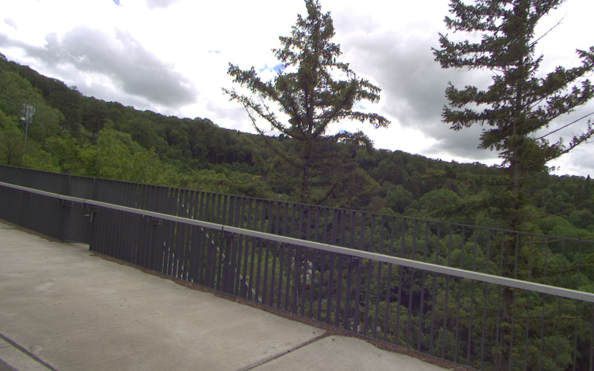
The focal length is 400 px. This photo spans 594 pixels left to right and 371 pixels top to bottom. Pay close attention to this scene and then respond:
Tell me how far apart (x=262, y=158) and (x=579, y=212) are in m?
10.9

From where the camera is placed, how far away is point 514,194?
32.6ft

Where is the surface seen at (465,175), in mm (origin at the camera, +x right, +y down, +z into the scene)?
(5184, -291, 12020)

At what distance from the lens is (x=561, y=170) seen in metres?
12.3

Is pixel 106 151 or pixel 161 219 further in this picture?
pixel 106 151

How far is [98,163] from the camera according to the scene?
13760 mm

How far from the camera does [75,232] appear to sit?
796 cm

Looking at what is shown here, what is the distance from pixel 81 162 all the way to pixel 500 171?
12781 millimetres

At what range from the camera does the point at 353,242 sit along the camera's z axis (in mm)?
4405

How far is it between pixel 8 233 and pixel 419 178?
37.9ft

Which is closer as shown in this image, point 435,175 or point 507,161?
point 507,161

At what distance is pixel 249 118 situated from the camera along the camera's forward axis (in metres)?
14.2

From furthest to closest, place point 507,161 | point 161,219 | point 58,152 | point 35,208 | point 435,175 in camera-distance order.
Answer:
point 58,152
point 435,175
point 507,161
point 35,208
point 161,219

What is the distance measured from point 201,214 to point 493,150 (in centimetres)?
1093

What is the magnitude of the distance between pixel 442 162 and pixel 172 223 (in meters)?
8.67

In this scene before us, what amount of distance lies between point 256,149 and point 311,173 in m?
2.44

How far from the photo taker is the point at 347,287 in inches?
553

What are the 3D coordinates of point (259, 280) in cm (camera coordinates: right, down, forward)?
(-385, 950, 4145)

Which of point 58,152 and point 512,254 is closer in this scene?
point 512,254

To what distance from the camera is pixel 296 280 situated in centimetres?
1409

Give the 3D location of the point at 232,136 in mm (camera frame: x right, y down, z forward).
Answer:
(-2459, -1808, 15811)

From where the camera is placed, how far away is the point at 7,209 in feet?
33.4

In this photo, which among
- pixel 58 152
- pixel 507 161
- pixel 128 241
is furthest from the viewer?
pixel 58 152
